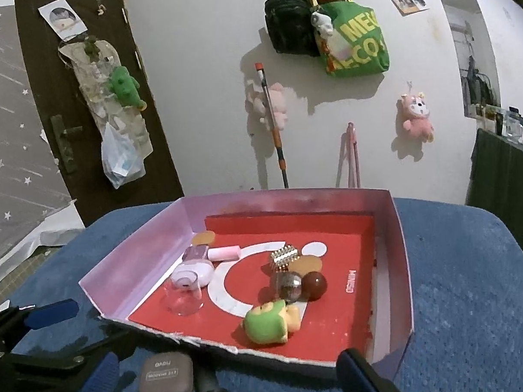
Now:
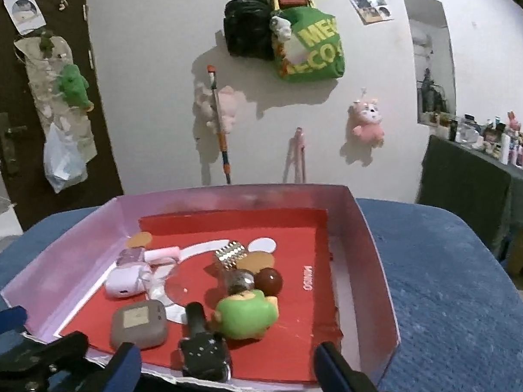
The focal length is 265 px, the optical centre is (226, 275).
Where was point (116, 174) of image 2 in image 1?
[173, 169]
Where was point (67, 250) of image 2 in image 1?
[137, 246]
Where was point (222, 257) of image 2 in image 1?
[276, 259]
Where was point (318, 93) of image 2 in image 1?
[366, 88]
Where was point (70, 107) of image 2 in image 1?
[123, 107]
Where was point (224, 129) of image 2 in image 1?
[277, 125]
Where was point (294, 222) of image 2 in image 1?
[342, 223]
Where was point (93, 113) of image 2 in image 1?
[147, 112]
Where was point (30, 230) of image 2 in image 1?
[92, 225]
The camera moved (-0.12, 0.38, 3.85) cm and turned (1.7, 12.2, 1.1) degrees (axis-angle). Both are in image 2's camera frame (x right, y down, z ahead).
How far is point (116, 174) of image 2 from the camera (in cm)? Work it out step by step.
In image 1: (173, 169)
Lens distortion: too large to triangulate
Estimated depth ≈ 142.9 cm
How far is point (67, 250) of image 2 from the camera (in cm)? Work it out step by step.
In image 1: (137, 246)
Lens distortion: too large to triangulate
Estimated depth ≈ 27.8 cm
